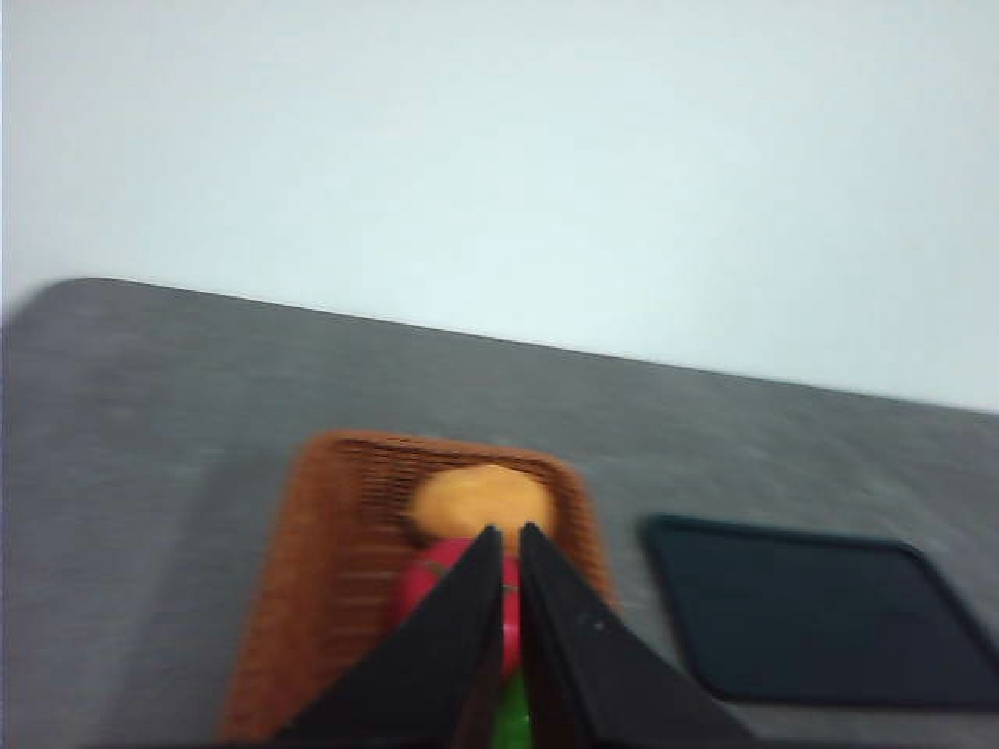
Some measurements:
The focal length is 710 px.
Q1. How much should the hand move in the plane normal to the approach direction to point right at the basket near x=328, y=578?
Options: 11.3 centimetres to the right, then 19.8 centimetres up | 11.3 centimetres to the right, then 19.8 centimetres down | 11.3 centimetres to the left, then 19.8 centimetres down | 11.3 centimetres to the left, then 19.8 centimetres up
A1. 11.3 centimetres to the left, then 19.8 centimetres down

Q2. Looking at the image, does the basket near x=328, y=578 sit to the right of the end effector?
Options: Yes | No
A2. No

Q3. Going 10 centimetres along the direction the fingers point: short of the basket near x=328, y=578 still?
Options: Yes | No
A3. Yes

